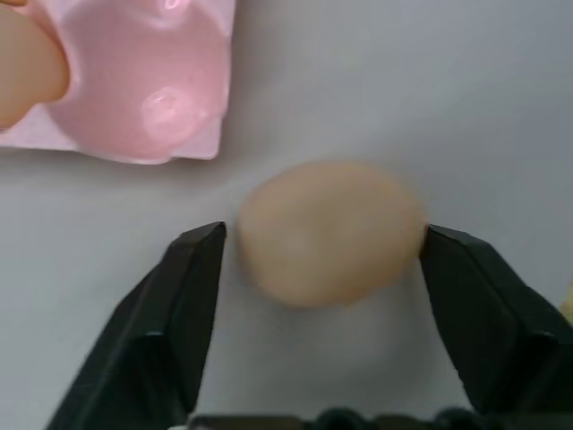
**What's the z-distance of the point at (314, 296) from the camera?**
The point at (314, 296) is at a depth of 3.4 inches.

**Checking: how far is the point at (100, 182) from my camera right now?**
Looking through the camera, the point at (100, 182) is about 4.3 inches away.

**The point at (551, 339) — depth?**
The z-distance from the camera to the point at (551, 339) is 2.3 inches.

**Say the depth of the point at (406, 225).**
In camera coordinates, the point at (406, 225) has a depth of 3.4 inches.

